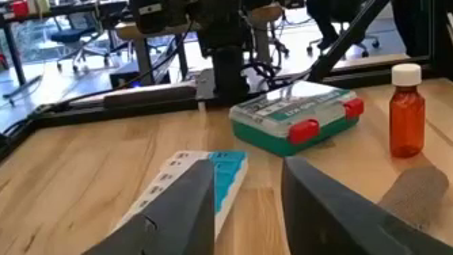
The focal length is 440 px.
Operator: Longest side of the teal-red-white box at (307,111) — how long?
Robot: about 167 mm
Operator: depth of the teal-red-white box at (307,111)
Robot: about 569 mm
